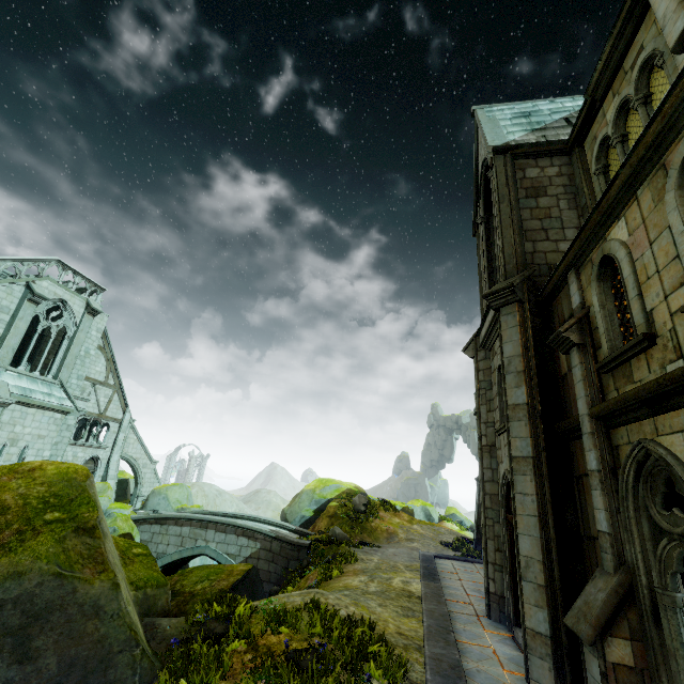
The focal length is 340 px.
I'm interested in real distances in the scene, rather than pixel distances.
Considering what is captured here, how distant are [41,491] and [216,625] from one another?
481cm

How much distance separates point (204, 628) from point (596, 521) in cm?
792

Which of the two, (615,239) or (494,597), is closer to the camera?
(615,239)

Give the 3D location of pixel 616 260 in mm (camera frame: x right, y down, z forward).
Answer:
(4856, -1448, 6059)

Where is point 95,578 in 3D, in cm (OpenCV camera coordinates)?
(-454, 436, 630)

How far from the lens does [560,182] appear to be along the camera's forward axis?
35.5ft

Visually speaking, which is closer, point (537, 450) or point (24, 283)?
point (537, 450)

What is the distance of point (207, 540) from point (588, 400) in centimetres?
2066

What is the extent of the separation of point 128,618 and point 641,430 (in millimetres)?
9402

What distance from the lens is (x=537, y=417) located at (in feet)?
26.1

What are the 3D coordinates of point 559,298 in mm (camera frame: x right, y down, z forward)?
(5475, -1090, 8609)

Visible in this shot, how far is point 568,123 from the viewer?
1262cm

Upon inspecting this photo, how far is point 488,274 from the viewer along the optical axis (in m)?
13.3

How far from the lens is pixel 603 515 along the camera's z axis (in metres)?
5.92

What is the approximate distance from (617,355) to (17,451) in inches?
954

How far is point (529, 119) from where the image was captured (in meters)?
13.5

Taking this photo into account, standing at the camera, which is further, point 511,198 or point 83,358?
point 83,358

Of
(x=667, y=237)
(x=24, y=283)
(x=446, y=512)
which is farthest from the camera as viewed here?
(x=446, y=512)

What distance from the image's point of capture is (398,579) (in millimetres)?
13602

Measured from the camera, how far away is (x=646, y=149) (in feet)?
16.8

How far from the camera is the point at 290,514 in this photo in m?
25.3

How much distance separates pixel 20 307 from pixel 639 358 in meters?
24.6

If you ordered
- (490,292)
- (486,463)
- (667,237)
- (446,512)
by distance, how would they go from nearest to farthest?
(667,237) < (490,292) < (486,463) < (446,512)
